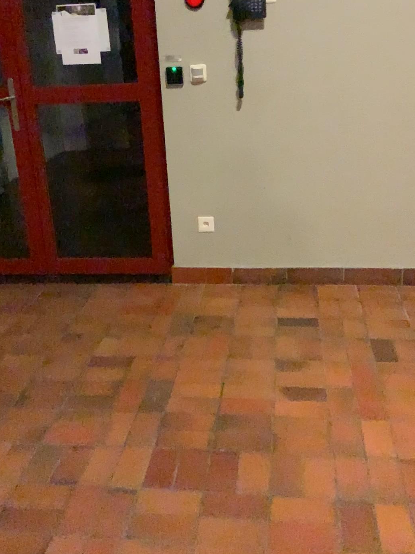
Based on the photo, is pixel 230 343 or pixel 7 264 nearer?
pixel 230 343

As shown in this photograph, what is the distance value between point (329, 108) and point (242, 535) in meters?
2.07

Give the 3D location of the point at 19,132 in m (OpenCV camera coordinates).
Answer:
(-1.05, -0.81, 3.50)

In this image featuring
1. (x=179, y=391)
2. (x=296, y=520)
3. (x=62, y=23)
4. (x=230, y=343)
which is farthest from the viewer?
(x=62, y=23)

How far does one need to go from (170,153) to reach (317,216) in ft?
2.79

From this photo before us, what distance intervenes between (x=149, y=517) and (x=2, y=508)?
0.46 meters

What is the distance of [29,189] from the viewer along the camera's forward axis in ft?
11.8

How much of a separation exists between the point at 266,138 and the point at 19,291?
5.36 feet

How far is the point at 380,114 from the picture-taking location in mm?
3101

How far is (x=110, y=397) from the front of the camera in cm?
256

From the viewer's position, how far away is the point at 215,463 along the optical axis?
7.09 feet

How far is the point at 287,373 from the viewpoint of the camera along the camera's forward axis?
2666mm

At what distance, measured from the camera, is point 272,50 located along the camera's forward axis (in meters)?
3.05

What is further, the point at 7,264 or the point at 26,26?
the point at 7,264

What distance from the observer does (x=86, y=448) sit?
89.2 inches

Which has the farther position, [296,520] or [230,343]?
[230,343]

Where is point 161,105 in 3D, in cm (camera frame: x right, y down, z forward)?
(-24, -89, 323)

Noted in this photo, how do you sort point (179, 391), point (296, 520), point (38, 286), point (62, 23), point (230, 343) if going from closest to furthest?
point (296, 520), point (179, 391), point (230, 343), point (62, 23), point (38, 286)

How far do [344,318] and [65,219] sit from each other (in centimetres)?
235

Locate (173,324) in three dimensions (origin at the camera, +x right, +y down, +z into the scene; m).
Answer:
(-0.17, 0.23, 3.13)

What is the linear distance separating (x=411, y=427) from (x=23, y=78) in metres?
2.58

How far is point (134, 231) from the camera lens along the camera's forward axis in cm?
442

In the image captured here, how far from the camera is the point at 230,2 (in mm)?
2979
